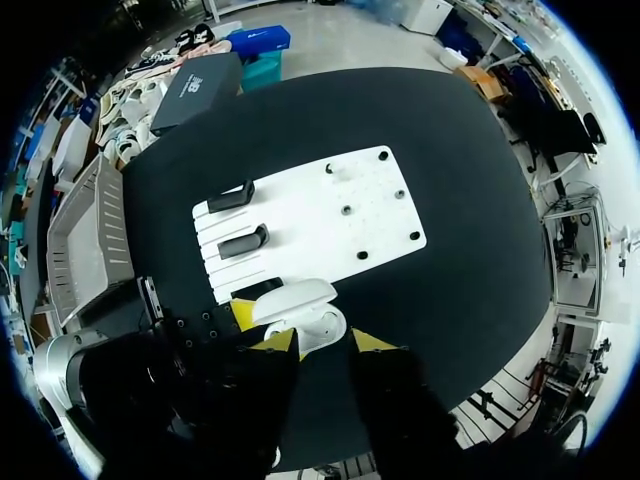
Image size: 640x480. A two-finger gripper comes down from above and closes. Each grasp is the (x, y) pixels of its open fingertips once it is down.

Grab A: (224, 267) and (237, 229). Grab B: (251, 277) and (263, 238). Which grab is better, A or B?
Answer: A

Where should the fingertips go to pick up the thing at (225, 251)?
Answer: [[242, 228], [253, 261]]

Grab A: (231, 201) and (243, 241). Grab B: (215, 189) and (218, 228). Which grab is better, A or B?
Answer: B

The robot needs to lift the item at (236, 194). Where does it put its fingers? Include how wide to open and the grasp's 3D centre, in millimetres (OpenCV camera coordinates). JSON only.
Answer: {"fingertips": [[231, 186], [239, 216]], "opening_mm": 43, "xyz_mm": [-114, -64, 248]}

